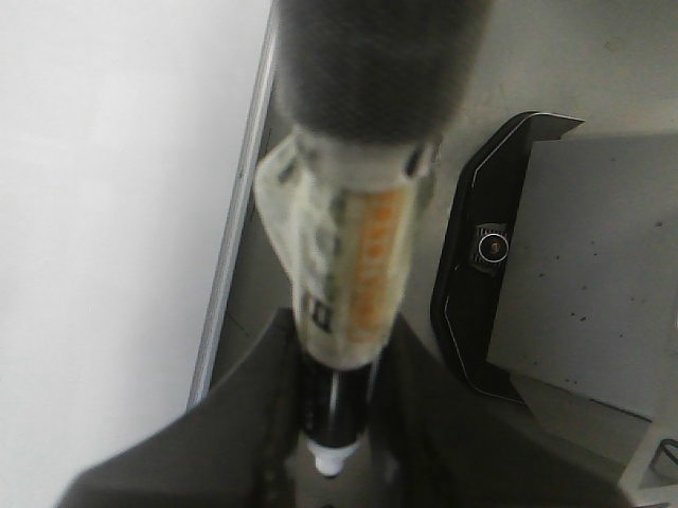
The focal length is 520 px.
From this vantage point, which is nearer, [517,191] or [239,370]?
[239,370]

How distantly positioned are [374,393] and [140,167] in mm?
294

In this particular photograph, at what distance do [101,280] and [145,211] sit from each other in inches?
2.14

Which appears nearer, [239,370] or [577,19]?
[239,370]

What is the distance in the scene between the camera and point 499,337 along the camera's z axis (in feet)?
2.723

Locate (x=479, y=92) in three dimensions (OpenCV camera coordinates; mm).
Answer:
(287, -284, 1075)

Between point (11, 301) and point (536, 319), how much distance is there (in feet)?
2.096

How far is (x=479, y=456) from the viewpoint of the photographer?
0.218 ft

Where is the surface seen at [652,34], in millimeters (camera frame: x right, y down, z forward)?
(630, -396, 1055)

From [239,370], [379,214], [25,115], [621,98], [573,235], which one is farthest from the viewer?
[621,98]

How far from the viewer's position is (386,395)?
3.71 inches

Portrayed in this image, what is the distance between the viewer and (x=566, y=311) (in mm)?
666

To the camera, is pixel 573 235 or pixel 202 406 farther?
pixel 573 235

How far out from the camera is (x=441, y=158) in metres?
1.079

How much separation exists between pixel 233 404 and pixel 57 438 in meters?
0.322

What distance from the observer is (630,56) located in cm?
105.7

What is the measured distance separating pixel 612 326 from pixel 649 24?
2.550 feet

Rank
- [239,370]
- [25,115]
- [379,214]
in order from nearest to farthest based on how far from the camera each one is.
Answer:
[379,214], [239,370], [25,115]

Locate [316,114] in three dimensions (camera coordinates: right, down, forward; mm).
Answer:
(-2, -12, 54)

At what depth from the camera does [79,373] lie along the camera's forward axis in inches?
13.36

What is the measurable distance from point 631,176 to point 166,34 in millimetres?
523

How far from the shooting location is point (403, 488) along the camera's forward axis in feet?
0.264

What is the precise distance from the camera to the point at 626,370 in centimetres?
54.9
